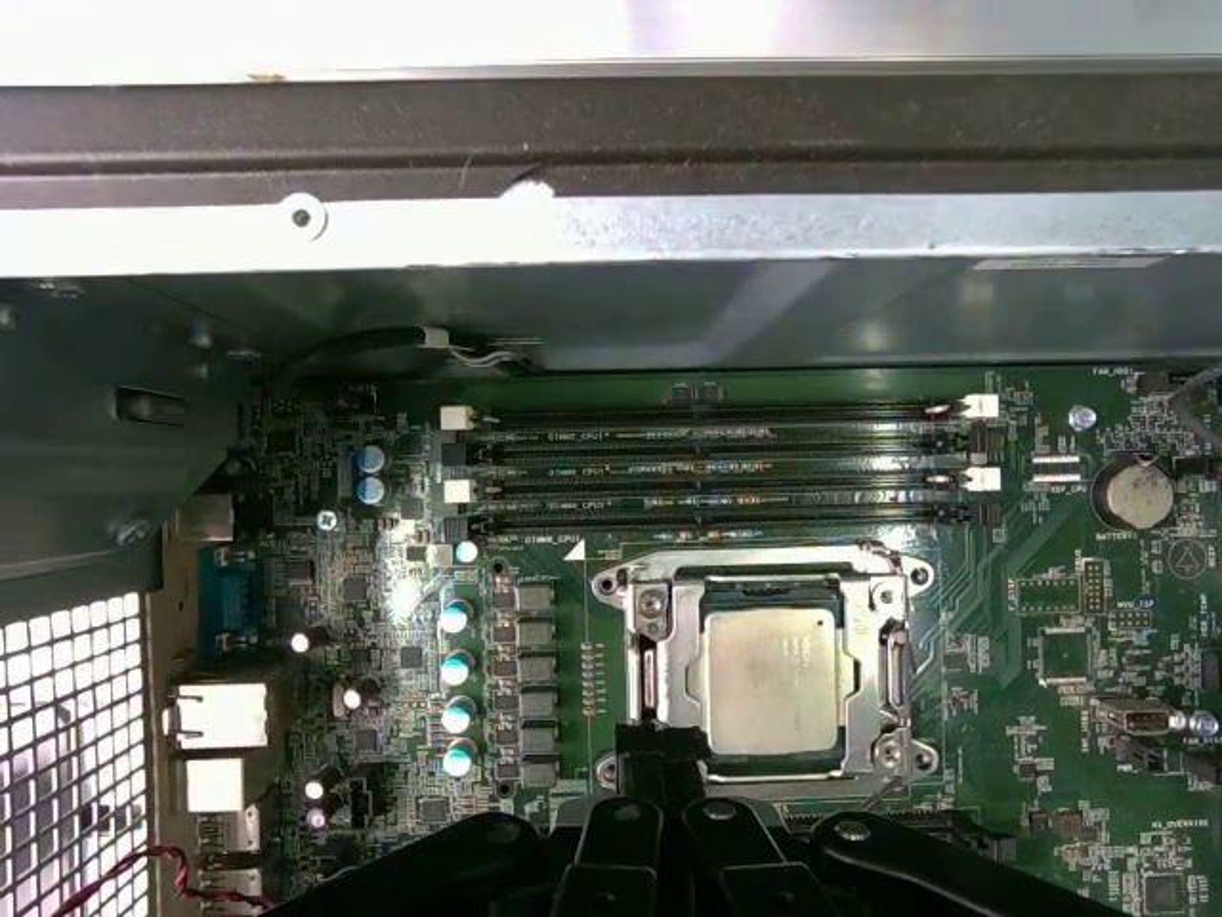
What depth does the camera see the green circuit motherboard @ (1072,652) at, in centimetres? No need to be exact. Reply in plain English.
Looking through the camera, the green circuit motherboard @ (1072,652) is about 23 cm away.

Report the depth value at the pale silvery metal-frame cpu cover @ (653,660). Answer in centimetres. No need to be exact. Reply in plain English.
The distance from the camera to the pale silvery metal-frame cpu cover @ (653,660) is 22 cm.

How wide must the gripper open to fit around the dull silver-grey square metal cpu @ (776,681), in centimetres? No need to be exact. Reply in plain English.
Measured across, the dull silver-grey square metal cpu @ (776,681) comes to 4 cm.

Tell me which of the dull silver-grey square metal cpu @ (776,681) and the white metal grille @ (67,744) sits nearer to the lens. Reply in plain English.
Measured from the camera, the closer of the dull silver-grey square metal cpu @ (776,681) and the white metal grille @ (67,744) is the white metal grille.

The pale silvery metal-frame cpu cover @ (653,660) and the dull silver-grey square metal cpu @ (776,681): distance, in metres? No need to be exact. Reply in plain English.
distance from the pale silvery metal-frame cpu cover @ (653,660) to the dull silver-grey square metal cpu @ (776,681) is roughly 0.04 m

